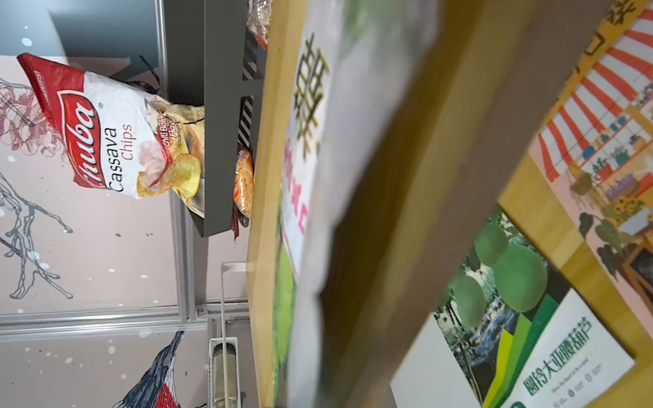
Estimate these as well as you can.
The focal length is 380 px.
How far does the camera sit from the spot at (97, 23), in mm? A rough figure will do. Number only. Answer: 427
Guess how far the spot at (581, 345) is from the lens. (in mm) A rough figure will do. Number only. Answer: 232
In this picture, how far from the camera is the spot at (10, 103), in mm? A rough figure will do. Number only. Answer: 451
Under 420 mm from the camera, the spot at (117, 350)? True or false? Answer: false
